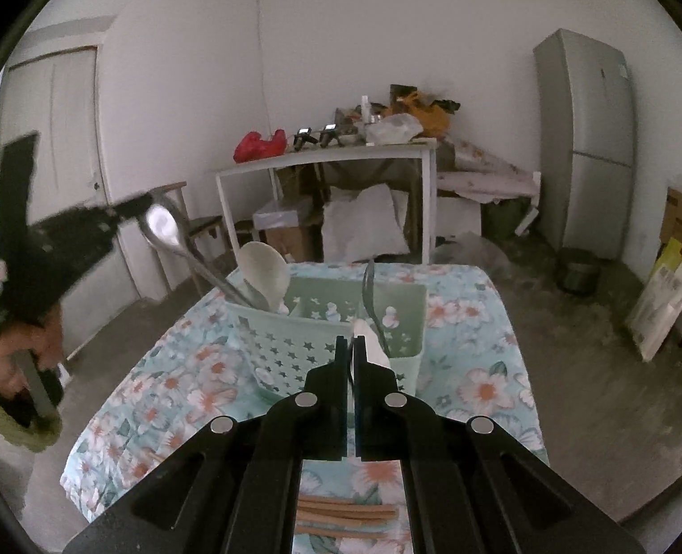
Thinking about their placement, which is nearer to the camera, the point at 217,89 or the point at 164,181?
the point at 164,181

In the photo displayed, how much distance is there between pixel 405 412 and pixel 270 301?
20.2cm

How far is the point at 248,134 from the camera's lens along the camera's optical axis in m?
1.27

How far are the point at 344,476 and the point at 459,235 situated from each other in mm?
1776

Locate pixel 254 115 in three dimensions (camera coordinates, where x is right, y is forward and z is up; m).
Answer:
(-0.837, 2.151, 1.514)

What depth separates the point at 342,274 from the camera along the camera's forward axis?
502mm

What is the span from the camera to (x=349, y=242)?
64.91 inches

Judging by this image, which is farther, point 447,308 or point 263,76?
point 263,76

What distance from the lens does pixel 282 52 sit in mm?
1882

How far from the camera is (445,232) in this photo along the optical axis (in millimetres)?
1740

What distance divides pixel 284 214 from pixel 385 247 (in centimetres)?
64.9

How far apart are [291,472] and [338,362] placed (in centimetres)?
5.1

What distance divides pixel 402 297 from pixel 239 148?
1430mm

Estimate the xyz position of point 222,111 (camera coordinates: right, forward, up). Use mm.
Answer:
(-1013, 1828, 1384)

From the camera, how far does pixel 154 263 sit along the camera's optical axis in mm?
1475

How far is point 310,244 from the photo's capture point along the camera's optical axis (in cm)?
162.8

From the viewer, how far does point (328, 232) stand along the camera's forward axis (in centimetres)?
158.4

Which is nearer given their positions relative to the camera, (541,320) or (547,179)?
(541,320)

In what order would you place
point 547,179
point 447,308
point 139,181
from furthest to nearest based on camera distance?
1. point 547,179
2. point 139,181
3. point 447,308

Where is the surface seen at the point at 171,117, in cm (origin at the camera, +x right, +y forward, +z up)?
(-124.3, 142.6, 114.4)

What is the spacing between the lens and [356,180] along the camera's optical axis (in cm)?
204.2

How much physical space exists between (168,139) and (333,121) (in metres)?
1.35

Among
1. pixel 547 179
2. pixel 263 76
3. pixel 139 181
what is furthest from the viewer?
pixel 263 76
